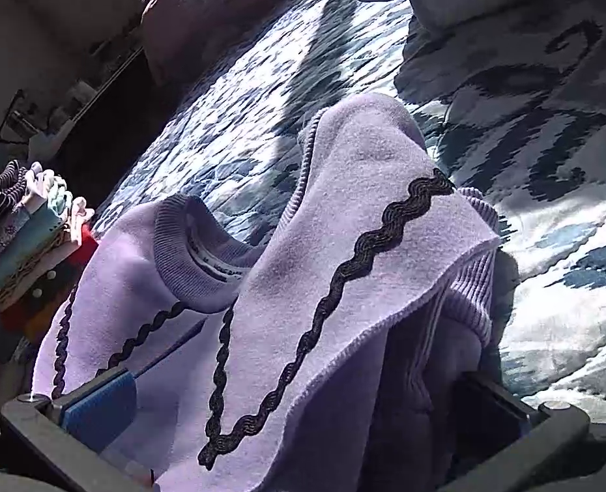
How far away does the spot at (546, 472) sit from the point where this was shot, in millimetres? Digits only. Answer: 66
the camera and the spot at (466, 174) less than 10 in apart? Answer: yep
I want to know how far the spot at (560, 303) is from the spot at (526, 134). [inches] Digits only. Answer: 3.7
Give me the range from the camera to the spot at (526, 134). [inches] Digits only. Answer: 8.1
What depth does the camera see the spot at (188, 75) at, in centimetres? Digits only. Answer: 137.2
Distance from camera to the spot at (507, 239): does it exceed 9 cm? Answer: yep
